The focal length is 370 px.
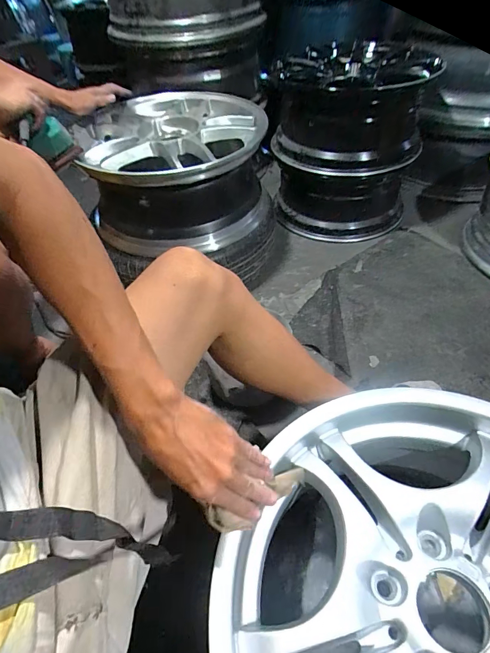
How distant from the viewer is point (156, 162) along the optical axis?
2.905 feet

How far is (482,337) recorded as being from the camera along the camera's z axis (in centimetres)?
84.8

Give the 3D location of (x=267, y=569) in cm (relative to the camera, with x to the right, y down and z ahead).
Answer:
(3.4, 36.5, 55.8)

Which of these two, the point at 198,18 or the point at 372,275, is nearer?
the point at 372,275

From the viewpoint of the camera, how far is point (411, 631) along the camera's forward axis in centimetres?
35.4

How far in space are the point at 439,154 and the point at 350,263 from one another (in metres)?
0.525

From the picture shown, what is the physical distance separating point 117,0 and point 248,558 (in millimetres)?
1606

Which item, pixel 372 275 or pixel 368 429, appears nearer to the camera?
pixel 368 429

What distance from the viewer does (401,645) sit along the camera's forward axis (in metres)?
0.346

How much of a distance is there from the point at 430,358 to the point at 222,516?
0.619m

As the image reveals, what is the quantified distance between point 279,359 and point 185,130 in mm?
775

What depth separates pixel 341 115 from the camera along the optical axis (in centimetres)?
96.3

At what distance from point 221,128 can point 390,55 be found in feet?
1.896

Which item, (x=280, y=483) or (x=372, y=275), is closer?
(x=280, y=483)

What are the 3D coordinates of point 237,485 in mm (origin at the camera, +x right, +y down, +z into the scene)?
(-7, 154, 359)

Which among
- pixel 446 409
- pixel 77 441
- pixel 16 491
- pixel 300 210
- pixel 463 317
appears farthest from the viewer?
pixel 300 210

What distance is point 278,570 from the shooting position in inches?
21.85

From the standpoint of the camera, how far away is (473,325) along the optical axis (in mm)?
876

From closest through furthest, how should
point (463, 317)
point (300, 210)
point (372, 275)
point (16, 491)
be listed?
point (16, 491)
point (463, 317)
point (372, 275)
point (300, 210)

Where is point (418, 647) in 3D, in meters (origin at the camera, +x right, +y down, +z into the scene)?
(0.162, 0.299, 0.345)

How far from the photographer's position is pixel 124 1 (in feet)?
3.860

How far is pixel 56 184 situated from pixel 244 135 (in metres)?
0.750

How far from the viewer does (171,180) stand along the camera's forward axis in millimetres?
787
